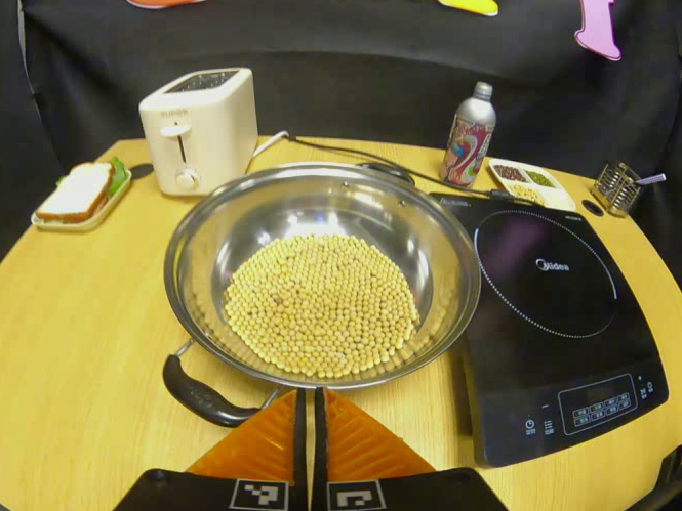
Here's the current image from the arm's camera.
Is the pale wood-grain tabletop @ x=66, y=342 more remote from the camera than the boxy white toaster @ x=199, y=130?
no
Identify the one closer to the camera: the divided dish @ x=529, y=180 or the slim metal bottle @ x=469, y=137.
the slim metal bottle
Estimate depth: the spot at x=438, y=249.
11.4 inches
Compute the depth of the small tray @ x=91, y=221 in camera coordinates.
13.1 inches
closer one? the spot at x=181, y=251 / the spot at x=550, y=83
the spot at x=181, y=251
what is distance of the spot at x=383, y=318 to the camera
10.7 inches
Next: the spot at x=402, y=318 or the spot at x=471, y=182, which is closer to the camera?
the spot at x=402, y=318
